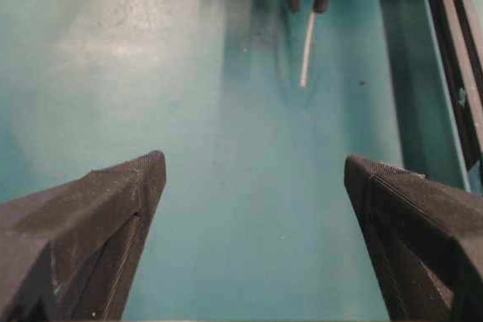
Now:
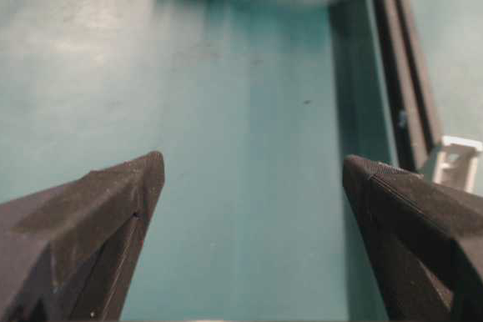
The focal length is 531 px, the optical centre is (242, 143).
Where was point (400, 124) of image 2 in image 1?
[461, 103]
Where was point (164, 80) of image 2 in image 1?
[218, 75]
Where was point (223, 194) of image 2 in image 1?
[286, 187]
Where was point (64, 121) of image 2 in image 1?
[128, 127]
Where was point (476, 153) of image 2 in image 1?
out of view
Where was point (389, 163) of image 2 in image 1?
[450, 139]
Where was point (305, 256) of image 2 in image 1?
hidden
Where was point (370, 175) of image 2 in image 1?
on the gripper
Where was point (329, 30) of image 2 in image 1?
[378, 3]
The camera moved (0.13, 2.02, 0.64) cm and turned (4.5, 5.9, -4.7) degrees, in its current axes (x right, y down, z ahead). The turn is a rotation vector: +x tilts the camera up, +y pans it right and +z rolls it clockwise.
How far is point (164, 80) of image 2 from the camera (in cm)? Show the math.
In image 1: (218, 75)
Lens distortion: small
Corrected for the turn = (218, 75) rotated by (-4.5, -5.9, 4.7) degrees = (167, 113)
Disparity in y = 113 - 80 = 33 px
Pixels from centre = 113 - 143 = -30 px
Depth = (focal length * move down - pixels from centre * move ahead) / disparity = (531 * 2.02 - (-30) * 0.64) / 33 = (1072.62 - (-19.2)) / 33 = 1091.82 / 33 = 33.1 cm
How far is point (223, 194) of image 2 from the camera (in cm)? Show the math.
In image 1: (286, 187)
Lens distortion: small
Corrected for the turn = (286, 187) rotated by (-4.5, -5.9, 4.7) degrees = (226, 230)
Disparity in y = 230 - 194 = 36 px
Pixels from centre = 230 - 143 = 87 px
Depth = (focal length * move down - pixels from centre * move ahead) / disparity = (531 * 2.02 - 87 * 0.64) / 36 = (1072.62 - 55.68) / 36 = 1016.94 / 36 = 28.2 cm
